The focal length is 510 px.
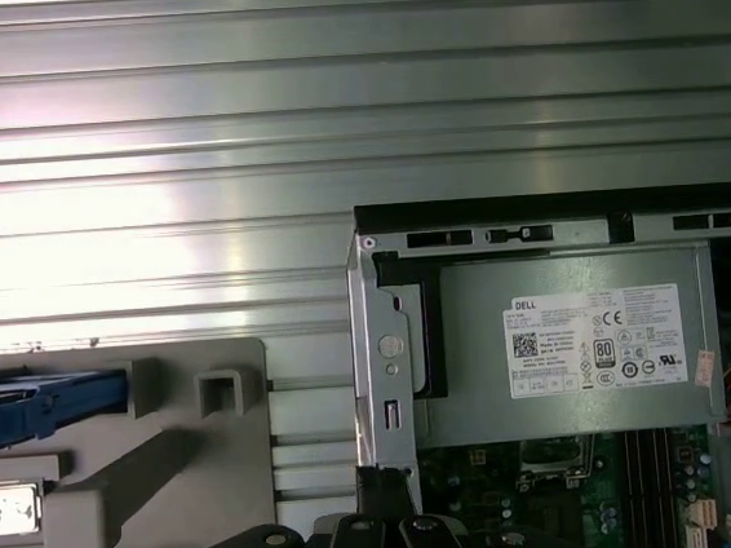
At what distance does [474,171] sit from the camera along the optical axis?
389 mm

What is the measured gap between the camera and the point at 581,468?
350mm

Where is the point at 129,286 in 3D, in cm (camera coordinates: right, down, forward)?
(-17.3, 0.9, 36.8)

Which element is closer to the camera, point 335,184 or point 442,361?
point 442,361

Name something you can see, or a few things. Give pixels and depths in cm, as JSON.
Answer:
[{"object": "disk", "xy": [53, 406], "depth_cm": 23.8}, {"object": "fixture", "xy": [195, 469], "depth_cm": 35.3}]

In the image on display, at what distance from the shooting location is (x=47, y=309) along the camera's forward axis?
1.190ft

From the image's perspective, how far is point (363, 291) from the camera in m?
0.20

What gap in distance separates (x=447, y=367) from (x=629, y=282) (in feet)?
0.29

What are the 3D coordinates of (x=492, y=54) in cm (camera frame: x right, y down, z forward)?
(9.7, -16.7, 39.7)

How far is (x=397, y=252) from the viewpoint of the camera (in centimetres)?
20.9

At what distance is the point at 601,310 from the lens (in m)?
0.22

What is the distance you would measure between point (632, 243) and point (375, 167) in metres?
0.21

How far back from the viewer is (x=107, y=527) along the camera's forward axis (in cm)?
21.8

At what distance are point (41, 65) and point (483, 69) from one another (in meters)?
0.33

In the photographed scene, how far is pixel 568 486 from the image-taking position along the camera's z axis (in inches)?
13.85

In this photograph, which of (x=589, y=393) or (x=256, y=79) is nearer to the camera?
(x=589, y=393)

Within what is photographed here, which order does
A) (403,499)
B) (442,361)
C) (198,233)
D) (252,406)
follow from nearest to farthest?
(403,499), (442,361), (252,406), (198,233)

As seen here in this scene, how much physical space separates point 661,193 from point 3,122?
430mm
